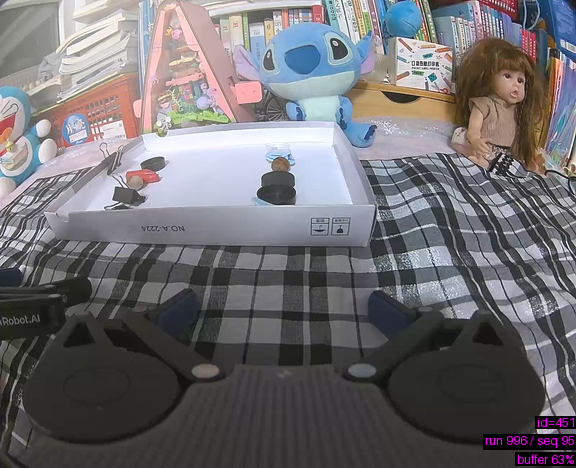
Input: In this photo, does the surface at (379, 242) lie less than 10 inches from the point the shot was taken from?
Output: Yes
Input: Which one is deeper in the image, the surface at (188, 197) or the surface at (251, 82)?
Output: The surface at (251, 82)
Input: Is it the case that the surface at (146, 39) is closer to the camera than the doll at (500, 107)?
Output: No
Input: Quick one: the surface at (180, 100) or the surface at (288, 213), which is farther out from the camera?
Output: The surface at (180, 100)
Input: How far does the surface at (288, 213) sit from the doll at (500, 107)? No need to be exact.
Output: ~16 inches
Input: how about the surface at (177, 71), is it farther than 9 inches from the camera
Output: Yes
